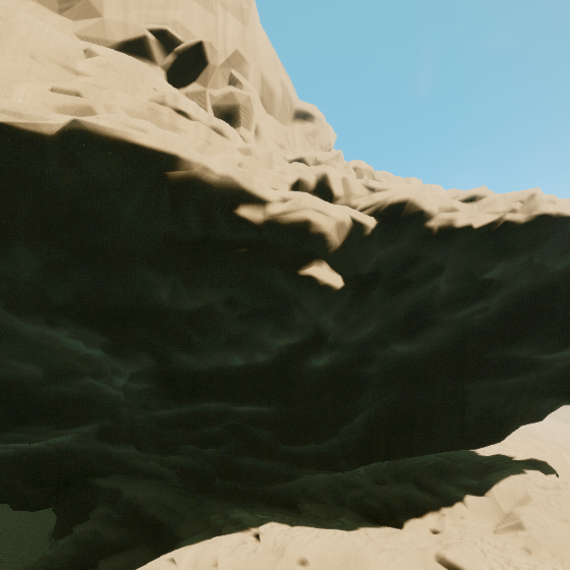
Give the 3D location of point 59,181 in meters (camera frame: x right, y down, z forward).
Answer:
(-3.96, -1.81, 5.79)

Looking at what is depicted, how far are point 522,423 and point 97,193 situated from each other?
693 inches

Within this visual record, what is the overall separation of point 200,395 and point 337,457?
523 centimetres

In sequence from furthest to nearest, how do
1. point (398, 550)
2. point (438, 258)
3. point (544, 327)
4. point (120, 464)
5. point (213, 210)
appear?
1. point (120, 464)
2. point (544, 327)
3. point (438, 258)
4. point (398, 550)
5. point (213, 210)

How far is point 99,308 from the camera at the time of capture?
720 centimetres

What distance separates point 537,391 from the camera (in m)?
12.5

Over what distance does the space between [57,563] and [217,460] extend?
16.2ft

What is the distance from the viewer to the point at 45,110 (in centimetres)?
812

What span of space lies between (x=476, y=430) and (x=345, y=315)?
30.7ft

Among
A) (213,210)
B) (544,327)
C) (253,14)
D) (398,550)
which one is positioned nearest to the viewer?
(213,210)

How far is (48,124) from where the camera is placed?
17.6 feet

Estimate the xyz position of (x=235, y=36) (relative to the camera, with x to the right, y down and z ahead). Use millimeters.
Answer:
(-2905, -14669, 19635)

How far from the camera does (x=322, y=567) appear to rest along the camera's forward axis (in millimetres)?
6516

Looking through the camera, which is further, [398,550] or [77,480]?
[77,480]

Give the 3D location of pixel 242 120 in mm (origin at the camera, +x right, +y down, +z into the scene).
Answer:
(-2605, -10153, 20454)

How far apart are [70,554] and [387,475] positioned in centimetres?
1111

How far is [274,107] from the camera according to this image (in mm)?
25589

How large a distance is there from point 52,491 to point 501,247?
18.7 m

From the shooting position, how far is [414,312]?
988 centimetres

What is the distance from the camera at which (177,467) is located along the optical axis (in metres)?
11.6

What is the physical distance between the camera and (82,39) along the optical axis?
55.6 ft

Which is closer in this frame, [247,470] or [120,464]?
[247,470]

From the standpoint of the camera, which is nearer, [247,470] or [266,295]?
[266,295]
